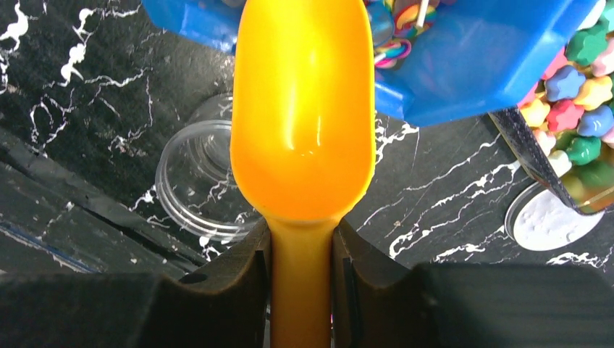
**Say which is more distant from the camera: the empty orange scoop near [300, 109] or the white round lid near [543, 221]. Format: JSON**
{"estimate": "white round lid"}

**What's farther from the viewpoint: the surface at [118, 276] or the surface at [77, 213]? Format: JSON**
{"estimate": "surface at [77, 213]"}

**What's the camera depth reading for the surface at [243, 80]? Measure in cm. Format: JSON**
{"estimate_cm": 13.0}

